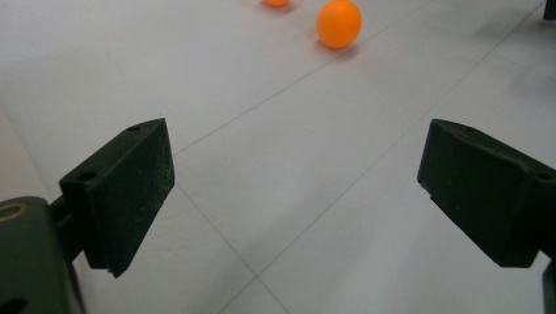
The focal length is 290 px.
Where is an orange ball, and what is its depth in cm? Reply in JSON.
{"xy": [338, 20], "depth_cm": 23.9}
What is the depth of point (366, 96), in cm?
23.0
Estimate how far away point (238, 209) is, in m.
0.161
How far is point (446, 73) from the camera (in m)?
0.256
